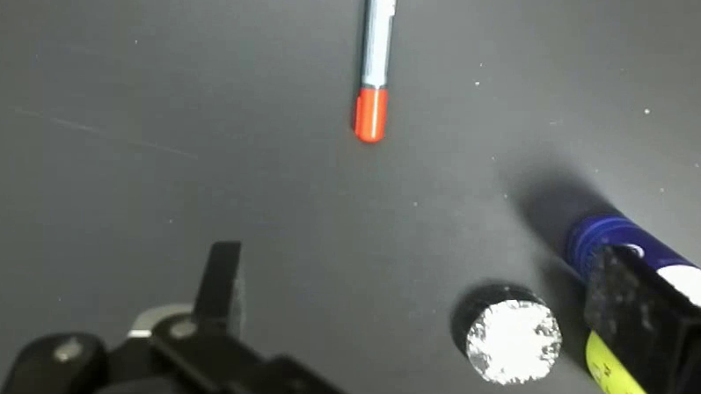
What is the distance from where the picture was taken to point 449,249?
50.2 cm

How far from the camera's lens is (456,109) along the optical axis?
47.0 cm

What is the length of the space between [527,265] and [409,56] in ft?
0.608

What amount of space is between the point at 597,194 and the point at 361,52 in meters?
0.205

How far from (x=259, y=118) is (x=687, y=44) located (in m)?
0.301

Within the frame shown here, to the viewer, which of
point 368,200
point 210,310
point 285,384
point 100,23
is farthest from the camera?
point 368,200

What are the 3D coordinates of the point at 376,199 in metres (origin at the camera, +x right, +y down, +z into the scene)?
(0.019, 0.002, 0.487)

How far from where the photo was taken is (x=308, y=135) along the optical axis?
469 millimetres

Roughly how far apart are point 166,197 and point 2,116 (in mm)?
132

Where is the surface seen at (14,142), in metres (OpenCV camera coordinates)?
(-0.248, -0.040, 0.458)

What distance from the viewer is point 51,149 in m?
0.461

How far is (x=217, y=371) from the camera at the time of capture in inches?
3.93

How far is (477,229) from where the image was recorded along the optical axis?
0.498 m

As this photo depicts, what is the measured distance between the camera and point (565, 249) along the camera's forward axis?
506 mm

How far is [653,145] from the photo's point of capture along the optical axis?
19.08 inches

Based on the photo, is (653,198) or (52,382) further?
(653,198)

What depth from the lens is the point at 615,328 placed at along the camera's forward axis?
15.4 cm

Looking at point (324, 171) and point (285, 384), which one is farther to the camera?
point (324, 171)

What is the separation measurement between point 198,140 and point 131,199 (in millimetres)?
70

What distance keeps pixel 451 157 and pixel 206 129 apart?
181 mm

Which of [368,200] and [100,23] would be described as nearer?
[100,23]

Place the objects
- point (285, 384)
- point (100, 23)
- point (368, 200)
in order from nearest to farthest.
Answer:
point (285, 384), point (100, 23), point (368, 200)

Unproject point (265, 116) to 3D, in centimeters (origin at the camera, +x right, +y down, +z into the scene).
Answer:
(-6.2, -5.8, 46.3)
